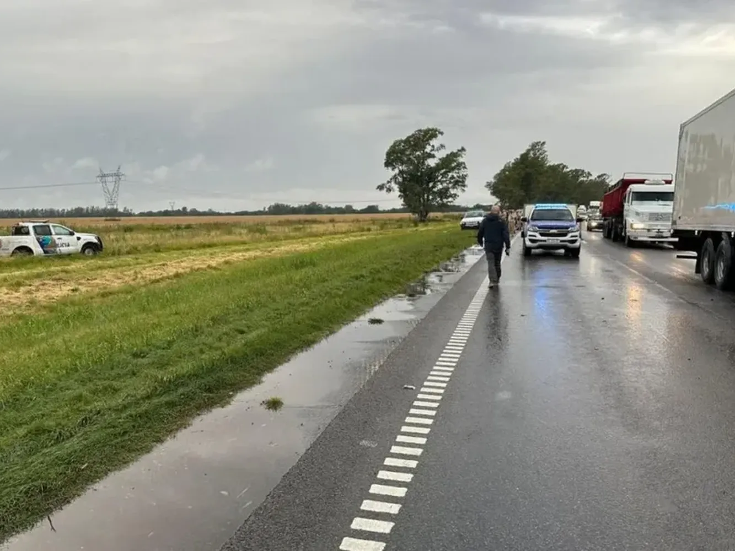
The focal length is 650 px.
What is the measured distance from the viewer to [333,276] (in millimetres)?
15207

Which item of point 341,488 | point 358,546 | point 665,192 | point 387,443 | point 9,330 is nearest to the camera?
point 358,546

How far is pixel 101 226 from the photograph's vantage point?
6622 centimetres

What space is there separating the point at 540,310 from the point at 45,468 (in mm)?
8481

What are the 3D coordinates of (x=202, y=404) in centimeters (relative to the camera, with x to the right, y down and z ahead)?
(-147, 115, 573)

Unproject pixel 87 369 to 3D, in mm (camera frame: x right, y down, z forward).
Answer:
(-2950, 996, 6769)

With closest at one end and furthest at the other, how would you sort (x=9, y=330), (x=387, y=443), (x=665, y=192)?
(x=387, y=443) → (x=9, y=330) → (x=665, y=192)

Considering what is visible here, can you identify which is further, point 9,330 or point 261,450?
point 9,330

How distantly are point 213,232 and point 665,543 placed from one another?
48264 mm

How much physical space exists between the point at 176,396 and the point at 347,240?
32.9 m

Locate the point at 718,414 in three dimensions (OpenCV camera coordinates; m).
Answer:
(2.91, 1.15, 5.42)

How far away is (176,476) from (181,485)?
16 cm

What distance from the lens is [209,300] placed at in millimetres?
12067

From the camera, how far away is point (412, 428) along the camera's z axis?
5.09 metres

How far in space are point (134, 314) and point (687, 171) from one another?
43.4 feet

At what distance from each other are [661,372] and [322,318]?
4.98 meters

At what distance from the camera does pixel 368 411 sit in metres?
5.54

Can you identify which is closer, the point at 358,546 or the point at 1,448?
the point at 358,546

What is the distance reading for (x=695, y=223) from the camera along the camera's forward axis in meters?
15.2

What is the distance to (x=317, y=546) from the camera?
3.31m

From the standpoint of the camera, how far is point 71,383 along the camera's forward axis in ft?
20.6

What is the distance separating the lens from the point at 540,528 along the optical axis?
348cm
